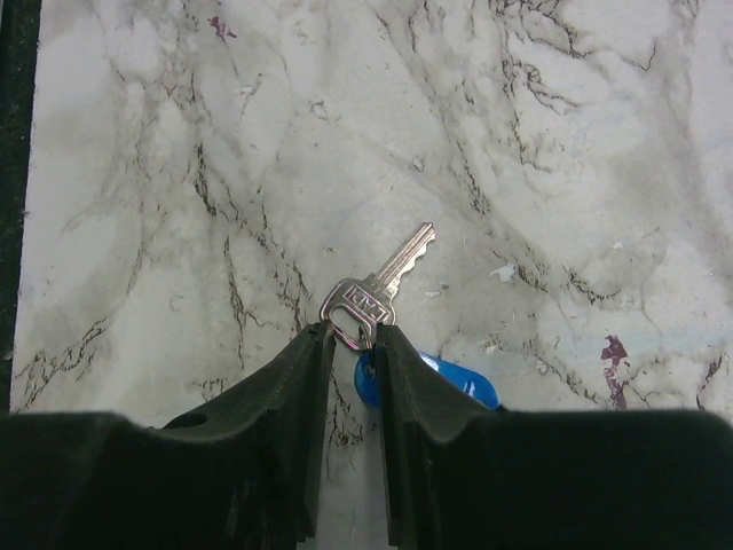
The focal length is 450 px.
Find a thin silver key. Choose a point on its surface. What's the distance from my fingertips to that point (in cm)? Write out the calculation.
Where the fingertips would meet: pixel (352, 337), depth ~ 14.9 cm
Thin silver key: pixel (364, 298), depth ~ 15.9 cm
Forward = object depth - fingertip depth = 15.9 - 14.9 = 1.0 cm
Right of the fingertips ~ 0.4 cm
Down from the fingertips ~ -1.2 cm
Distance = sqrt(forward**2 + right**2 + down**2) = sqrt(1.0**2 + 0.4**2 + (-1.2)**2) = 1.6 cm
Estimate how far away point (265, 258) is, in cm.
16.3
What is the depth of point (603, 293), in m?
0.161
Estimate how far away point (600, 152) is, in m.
0.174
